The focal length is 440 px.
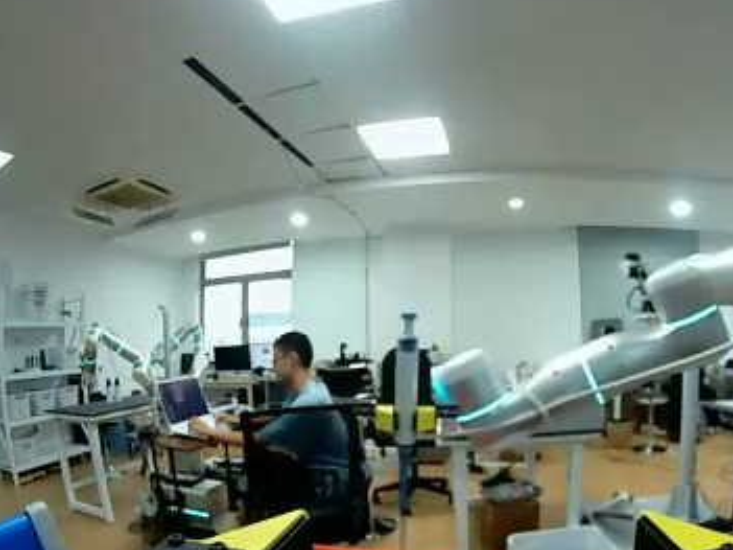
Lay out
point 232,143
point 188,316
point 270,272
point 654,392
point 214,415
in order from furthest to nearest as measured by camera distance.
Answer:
point 188,316 > point 270,272 > point 654,392 > point 232,143 > point 214,415

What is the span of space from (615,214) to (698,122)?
2.25m

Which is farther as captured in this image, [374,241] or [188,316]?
[188,316]

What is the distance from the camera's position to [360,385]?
7.811 ft

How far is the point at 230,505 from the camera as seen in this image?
7.987 feet

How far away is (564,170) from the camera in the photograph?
3.60 m

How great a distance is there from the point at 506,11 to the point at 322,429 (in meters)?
1.99

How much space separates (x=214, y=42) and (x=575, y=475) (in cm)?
271.7

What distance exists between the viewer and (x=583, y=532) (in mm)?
1480

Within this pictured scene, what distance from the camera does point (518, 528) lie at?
195.2 cm

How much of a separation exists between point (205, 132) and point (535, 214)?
355.2cm

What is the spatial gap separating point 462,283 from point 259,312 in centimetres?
266.5

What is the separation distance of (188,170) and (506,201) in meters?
3.08

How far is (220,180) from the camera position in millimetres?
3939

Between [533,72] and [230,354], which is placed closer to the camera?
[533,72]

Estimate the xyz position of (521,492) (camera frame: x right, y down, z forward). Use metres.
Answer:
(0.782, 1.134, 2.014)

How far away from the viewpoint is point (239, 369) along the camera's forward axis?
5.84m

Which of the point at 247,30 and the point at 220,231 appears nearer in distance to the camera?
the point at 247,30

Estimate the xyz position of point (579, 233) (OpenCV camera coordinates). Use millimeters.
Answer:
(2595, -591, 5054)

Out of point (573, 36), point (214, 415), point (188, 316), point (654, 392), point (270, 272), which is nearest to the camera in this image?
point (573, 36)

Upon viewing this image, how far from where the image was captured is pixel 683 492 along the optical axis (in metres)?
1.70

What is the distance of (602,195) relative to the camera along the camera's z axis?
3963 mm

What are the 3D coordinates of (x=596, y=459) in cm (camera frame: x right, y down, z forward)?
(206.1, 165.4, 338.7)
